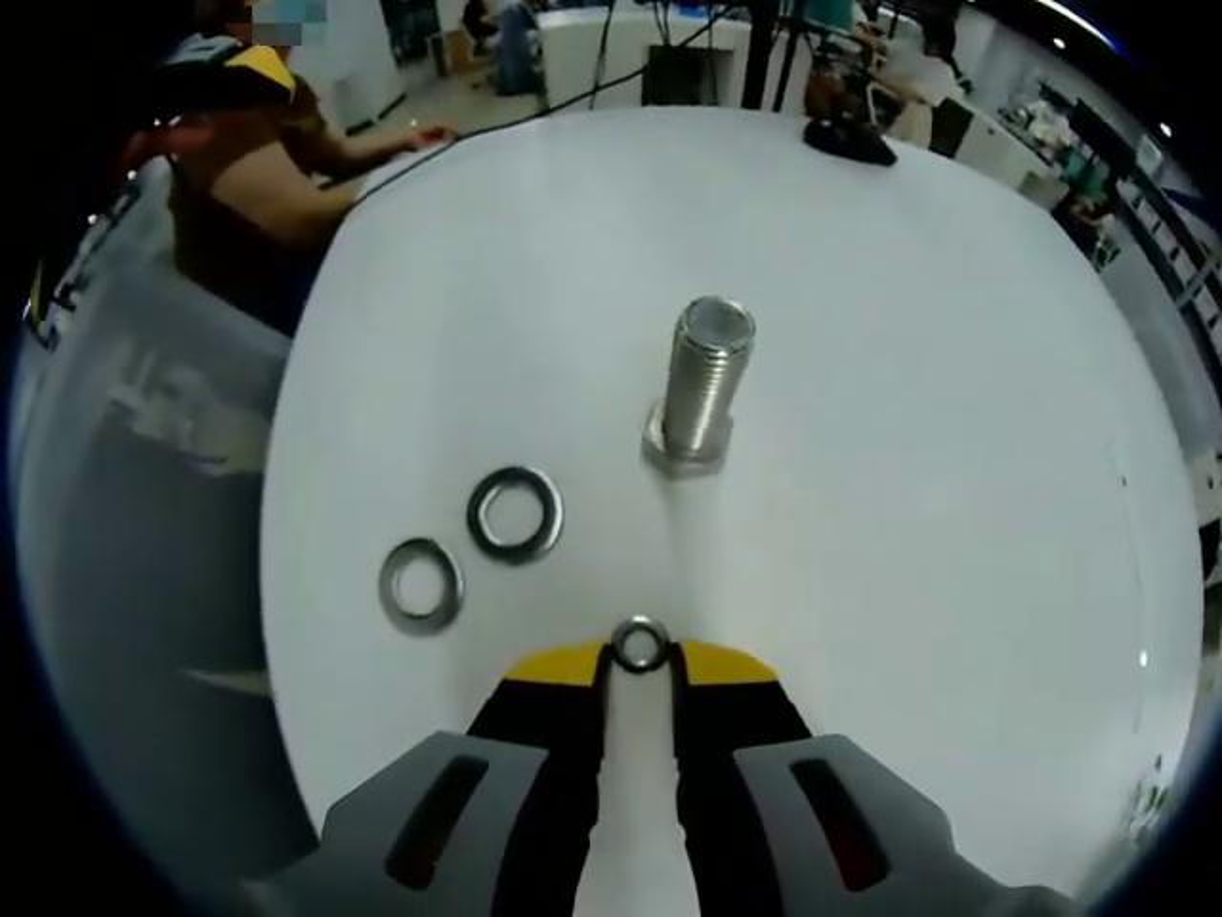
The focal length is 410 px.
- To grasp the large bolt, what opening width is needed, in centimeters? Format: JSON
- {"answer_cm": 1.8}
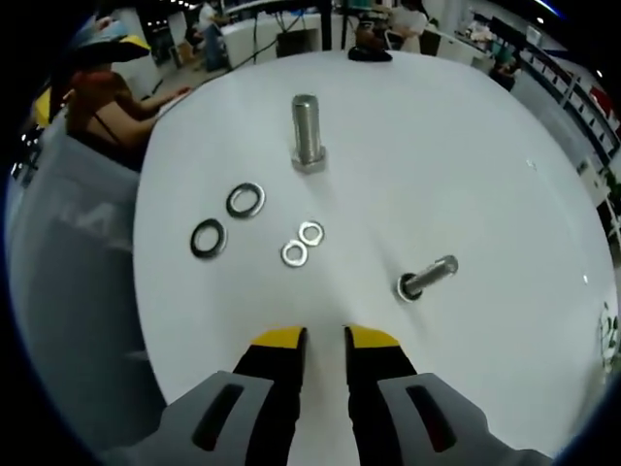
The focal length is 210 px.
- To grasp the pinched small washer @ (309, 225), what opening width is needed, in centimeters? Format: JSON
- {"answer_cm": 1.9}
